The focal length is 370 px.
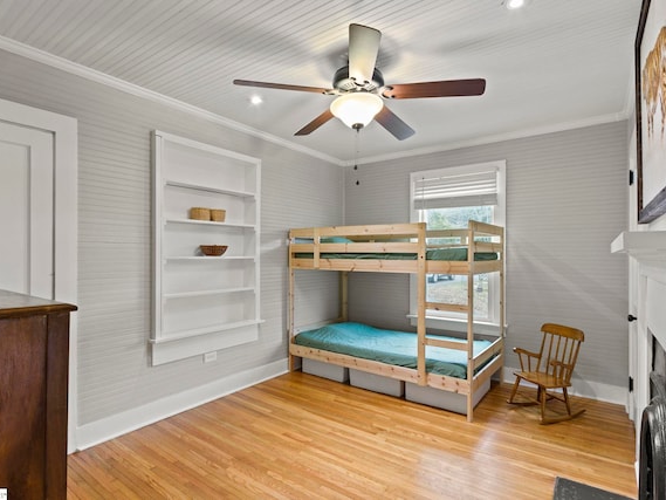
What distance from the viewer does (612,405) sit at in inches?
128

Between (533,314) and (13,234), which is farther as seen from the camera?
(533,314)

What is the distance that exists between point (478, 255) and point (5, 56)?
12.1 ft

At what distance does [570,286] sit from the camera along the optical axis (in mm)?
3530

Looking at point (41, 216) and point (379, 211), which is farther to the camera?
point (379, 211)

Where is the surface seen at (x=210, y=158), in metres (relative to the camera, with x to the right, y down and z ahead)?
(-1.19, -0.89, 3.63)

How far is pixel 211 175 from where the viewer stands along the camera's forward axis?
365 centimetres

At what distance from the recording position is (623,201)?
10.7 feet

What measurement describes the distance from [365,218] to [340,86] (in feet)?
9.16

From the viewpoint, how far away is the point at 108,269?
9.44ft

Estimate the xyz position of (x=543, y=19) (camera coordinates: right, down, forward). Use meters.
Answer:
(1.17, -1.28, 2.00)

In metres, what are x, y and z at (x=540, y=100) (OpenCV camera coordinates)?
(1.75, -1.27, 3.05)

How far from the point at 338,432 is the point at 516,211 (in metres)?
2.82

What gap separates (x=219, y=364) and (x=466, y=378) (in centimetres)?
231

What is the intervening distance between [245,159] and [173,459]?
2680mm

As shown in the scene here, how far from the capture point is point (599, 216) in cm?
339

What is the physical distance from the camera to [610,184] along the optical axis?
3336 millimetres

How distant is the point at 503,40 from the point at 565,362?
2989 millimetres

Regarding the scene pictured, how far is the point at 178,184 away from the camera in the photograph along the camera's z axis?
331 centimetres

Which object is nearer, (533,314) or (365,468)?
(365,468)

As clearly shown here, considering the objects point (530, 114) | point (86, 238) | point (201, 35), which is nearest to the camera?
point (201, 35)

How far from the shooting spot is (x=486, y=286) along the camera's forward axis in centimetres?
404

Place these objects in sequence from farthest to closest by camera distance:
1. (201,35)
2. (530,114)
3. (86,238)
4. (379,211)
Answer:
(379,211) > (530,114) > (86,238) > (201,35)
